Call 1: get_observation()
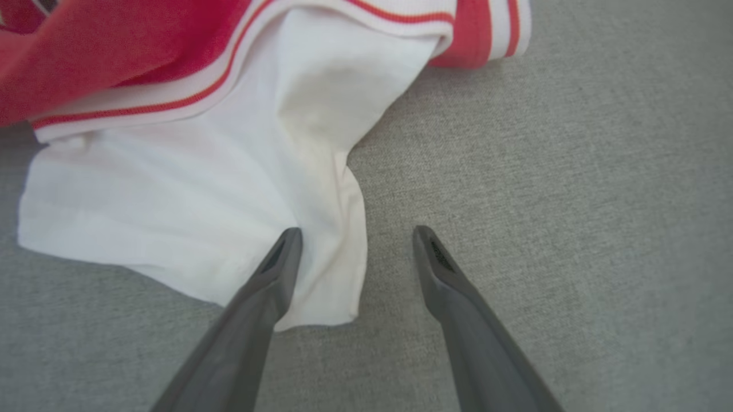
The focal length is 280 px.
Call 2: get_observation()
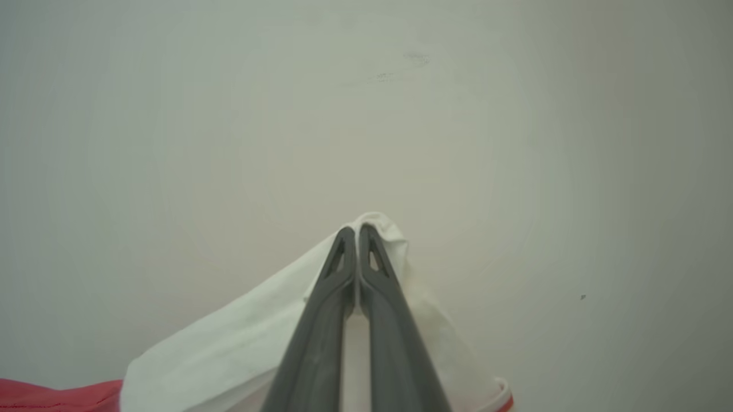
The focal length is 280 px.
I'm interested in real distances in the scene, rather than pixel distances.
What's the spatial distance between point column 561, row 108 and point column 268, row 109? 34.4 centimetres
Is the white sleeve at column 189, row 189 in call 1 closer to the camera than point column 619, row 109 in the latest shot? Yes
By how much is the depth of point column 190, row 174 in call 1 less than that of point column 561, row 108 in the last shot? 21.3 centimetres
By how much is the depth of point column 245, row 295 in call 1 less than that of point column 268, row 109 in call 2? 25.7 centimetres
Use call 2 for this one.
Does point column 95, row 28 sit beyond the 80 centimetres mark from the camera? No
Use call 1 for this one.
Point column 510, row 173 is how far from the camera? 11.2 centimetres
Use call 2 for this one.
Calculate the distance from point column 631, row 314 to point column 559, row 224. 13.7 centimetres
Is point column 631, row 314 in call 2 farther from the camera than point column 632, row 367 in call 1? Yes
